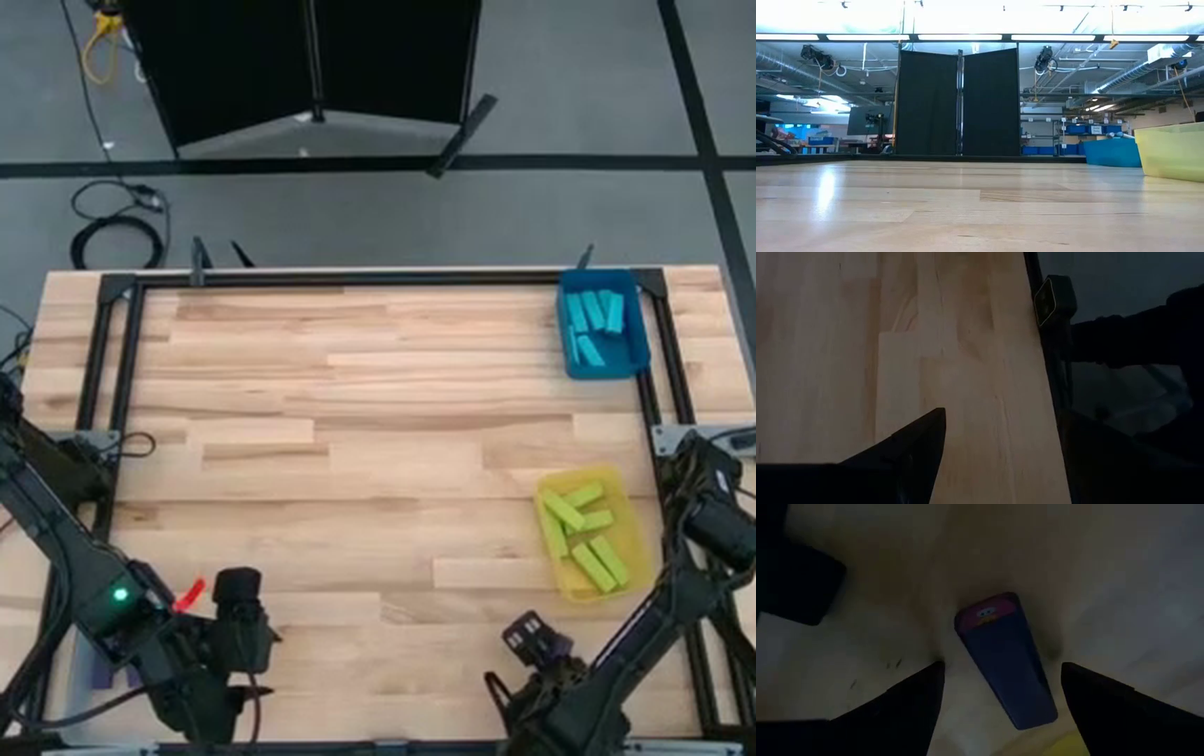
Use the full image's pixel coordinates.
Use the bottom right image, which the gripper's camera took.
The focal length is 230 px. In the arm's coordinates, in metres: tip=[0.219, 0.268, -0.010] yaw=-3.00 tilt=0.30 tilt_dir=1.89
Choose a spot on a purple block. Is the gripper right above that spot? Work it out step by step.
Purple block: pixel (1005, 658)
Spot straight below the gripper: (1003, 670)
Gap right in the image ≈ -0.002 m
Gap up in the image ≈ 0.020 m
Image right, in the arm's axes = (cos(yaw), sin(yaw)) = (cos(-3.00), sin(-3.00)) = (-0.990, -0.141)
Image up, in the arm's axes = (-sin(yaw), cos(yaw)) = (0.141, -0.990)
Move = gap right × image right + gap up × image up = -0.002 × (-0.990, -0.141) + 0.020 × (0.141, -0.990) = (0.005, -0.020) m
Target = tip + move = (0.219, 0.268) + (0.005, -0.020) = (0.224, 0.248) m
Distance to move = √(0.005² + (-0.020)²) = 0.021 m
Lined up (within 0.02 m)? 0.021 ≥ 0.02, so no
